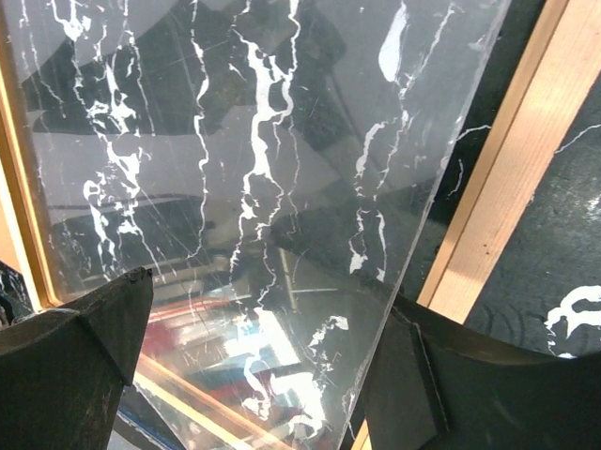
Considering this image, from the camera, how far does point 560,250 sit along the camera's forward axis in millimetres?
161

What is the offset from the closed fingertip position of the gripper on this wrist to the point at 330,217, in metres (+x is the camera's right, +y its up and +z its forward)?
(0.034, 0.023, 0.052)

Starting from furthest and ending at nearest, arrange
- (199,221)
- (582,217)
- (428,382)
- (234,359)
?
(234,359)
(199,221)
(582,217)
(428,382)

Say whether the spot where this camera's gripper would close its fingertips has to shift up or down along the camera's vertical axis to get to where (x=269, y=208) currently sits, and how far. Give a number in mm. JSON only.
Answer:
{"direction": "up", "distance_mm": 28}

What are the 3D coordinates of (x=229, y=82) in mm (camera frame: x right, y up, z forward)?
(-34, 68, 192)

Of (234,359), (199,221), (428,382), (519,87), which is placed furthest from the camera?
(234,359)

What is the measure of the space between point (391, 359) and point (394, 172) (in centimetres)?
9.6

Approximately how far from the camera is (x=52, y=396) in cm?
7.5

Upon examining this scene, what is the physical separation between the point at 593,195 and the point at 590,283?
0.036 m

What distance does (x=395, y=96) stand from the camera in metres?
0.163

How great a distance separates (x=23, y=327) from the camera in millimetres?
83

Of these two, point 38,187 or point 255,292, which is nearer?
point 255,292

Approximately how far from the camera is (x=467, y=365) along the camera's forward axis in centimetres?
6.4

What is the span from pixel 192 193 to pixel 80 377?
15.8 centimetres

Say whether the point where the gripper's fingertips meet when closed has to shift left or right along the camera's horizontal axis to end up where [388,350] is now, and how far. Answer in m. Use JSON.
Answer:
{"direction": "right", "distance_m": 0.042}

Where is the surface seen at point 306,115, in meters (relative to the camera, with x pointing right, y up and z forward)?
(0.002, 0.049, 0.182)

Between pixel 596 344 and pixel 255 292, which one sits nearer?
pixel 596 344

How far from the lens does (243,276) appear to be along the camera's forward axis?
246mm

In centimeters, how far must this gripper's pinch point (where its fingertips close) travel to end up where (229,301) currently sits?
12.2

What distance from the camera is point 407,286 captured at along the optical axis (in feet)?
0.650

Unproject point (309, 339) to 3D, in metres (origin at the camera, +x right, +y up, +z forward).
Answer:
(0.005, -0.069, 0.245)

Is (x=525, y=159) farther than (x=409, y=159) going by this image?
No

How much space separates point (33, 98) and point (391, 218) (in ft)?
0.824

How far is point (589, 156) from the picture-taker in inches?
5.68

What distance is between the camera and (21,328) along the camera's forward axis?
8.4cm

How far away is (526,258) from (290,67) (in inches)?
4.89

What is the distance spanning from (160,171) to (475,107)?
171 mm
